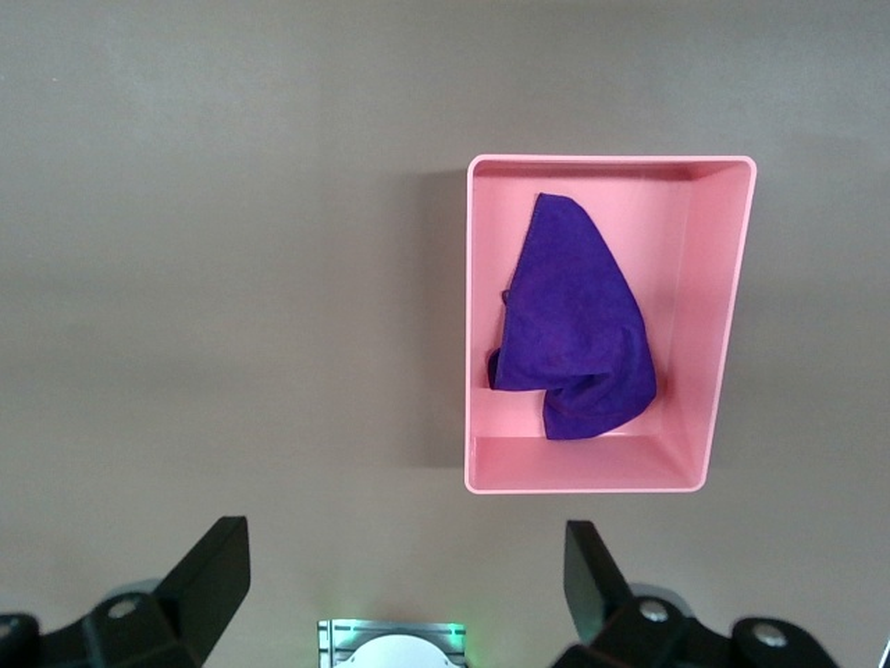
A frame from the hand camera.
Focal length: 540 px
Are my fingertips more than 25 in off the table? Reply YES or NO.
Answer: NO
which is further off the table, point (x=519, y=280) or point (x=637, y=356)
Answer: point (x=637, y=356)
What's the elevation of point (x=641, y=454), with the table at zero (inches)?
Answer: 1.5 in
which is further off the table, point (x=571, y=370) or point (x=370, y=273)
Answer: point (x=571, y=370)
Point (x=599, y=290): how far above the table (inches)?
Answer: 1.4 in
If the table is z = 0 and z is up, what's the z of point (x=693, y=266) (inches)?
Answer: 1.1 in
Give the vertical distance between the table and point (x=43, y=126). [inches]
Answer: 0.0 in
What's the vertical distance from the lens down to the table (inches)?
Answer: 22.1 in
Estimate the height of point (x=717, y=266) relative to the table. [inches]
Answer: 2.8 in
